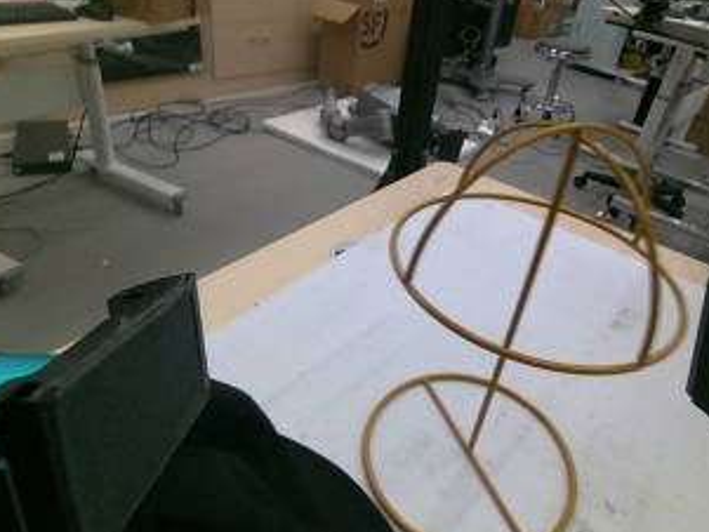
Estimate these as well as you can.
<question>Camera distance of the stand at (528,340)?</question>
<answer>1.6 feet</answer>
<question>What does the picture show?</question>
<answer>A gold wire stand with a domed top sits on a white-covered table in a cluttered workspace, with black gripper parts at the edges.</answer>
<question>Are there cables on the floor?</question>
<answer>Yes, there are tangled cables on the floor.</answer>
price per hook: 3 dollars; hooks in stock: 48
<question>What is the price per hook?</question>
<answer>Each hook costs 3 dollars.</answer>
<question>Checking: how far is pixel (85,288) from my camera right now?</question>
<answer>4.8 feet</answer>
